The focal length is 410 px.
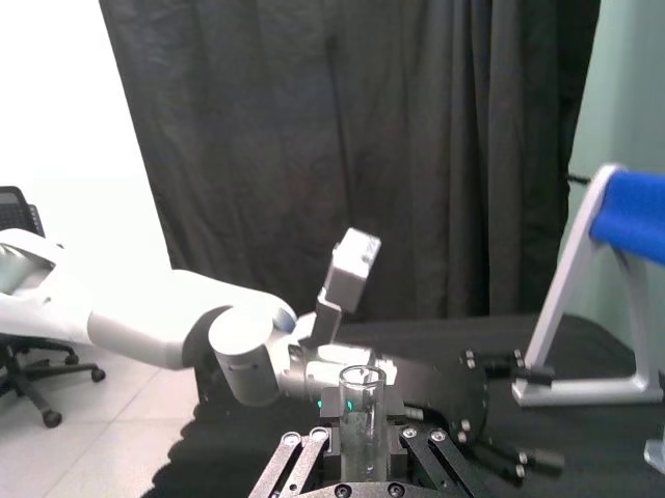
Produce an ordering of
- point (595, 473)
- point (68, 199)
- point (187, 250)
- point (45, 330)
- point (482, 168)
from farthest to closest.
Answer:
1. point (68, 199)
2. point (187, 250)
3. point (482, 168)
4. point (45, 330)
5. point (595, 473)

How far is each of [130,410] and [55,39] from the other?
1.746m

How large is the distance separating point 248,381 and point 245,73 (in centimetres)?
102.6

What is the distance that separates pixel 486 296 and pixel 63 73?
2.168 metres

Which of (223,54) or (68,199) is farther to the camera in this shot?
(68,199)

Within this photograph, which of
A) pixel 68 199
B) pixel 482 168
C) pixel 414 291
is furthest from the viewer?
pixel 68 199

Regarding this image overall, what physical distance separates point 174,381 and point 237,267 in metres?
0.960

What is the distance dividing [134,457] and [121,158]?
4.561 ft

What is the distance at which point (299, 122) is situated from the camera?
116.3 centimetres

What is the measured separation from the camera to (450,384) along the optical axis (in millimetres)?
332

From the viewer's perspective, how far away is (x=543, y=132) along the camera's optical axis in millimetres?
766

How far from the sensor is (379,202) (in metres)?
1.185

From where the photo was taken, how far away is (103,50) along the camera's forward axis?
1.876m

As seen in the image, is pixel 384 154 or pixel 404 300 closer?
pixel 384 154

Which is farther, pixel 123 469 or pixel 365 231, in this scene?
pixel 123 469

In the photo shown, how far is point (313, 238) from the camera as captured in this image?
4.143ft

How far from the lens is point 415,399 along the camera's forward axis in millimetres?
326

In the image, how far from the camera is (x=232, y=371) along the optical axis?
36.9cm

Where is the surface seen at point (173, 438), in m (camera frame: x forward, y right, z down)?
(1.561, -0.629, 0.704)

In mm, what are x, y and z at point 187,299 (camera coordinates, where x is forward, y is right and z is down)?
(418, -153, 45)

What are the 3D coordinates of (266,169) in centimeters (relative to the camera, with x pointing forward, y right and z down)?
(122.6, -21.0, -25.8)

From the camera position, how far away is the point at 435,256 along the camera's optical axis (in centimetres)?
111.4

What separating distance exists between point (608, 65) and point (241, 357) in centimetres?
115.3
